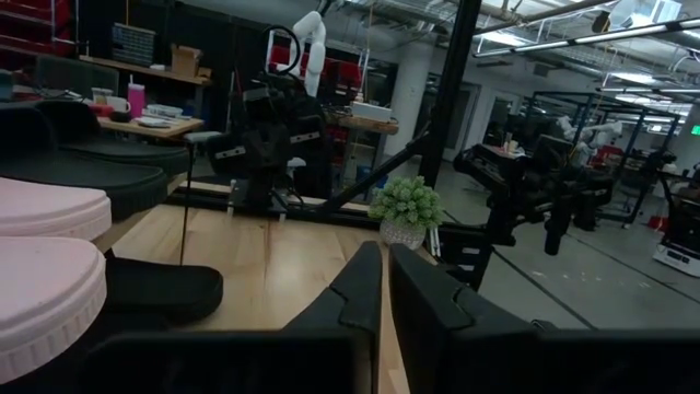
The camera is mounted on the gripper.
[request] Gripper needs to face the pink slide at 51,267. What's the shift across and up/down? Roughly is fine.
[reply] About 14 cm to the left and 2 cm down.
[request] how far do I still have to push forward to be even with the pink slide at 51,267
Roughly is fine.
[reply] 3 cm in the pointing direction.
